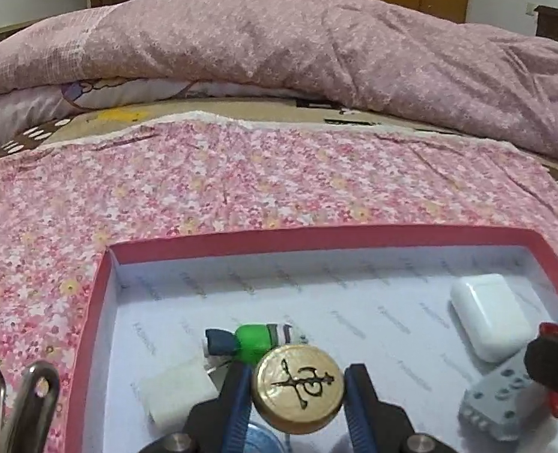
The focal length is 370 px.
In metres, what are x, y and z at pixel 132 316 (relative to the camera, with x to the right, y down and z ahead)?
(-0.079, 0.046, 0.182)

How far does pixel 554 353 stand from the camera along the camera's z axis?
0.101m

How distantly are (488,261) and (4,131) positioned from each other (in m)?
0.793

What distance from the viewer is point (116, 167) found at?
1.104 feet

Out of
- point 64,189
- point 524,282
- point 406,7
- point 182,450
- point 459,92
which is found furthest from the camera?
point 406,7

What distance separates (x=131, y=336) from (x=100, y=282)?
3.2cm

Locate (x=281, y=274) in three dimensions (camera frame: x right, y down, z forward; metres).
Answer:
(0.001, 0.027, 0.208)

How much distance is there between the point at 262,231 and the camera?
0.636 ft

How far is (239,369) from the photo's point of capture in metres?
0.109

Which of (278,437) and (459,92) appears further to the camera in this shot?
(459,92)

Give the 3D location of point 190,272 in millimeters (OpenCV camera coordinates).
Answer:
(-49, 25, 198)

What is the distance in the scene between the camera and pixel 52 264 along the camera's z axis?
0.217 metres

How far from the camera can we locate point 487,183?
0.375 metres

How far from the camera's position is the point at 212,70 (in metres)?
0.565

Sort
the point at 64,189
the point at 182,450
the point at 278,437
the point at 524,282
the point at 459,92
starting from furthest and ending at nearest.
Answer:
the point at 459,92, the point at 64,189, the point at 524,282, the point at 278,437, the point at 182,450

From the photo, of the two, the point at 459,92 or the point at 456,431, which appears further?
the point at 459,92

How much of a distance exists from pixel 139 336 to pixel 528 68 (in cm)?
76.2

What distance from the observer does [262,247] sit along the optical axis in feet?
0.650

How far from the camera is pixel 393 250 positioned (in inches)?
8.34

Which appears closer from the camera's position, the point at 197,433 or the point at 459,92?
the point at 197,433

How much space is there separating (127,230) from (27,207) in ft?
0.437

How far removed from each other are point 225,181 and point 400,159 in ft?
0.671

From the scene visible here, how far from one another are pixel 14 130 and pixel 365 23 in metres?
0.689
